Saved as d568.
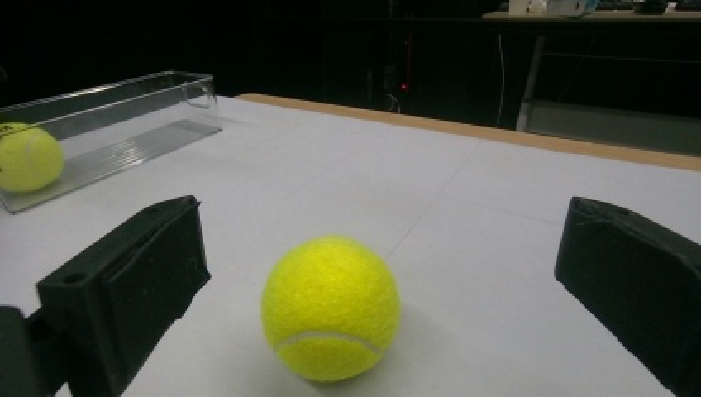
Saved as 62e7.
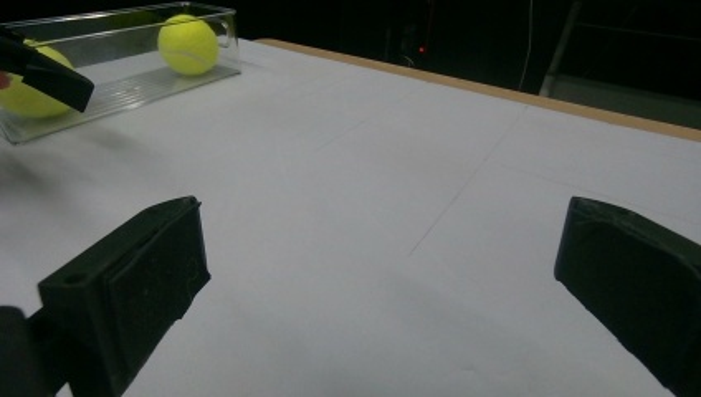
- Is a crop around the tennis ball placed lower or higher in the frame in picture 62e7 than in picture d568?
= higher
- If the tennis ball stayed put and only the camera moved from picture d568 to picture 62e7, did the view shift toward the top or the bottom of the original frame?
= the bottom
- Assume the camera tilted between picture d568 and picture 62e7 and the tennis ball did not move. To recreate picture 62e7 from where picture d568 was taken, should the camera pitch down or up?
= down
